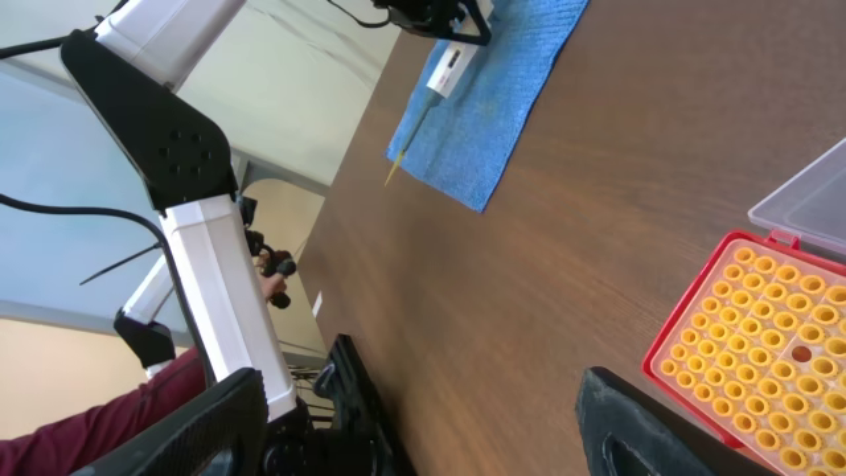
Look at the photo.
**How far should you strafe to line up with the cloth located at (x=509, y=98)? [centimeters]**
9.0 centimeters right, roughly.

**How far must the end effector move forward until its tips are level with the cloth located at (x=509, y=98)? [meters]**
The cloth located at (x=509, y=98) is 0.429 meters ahead.

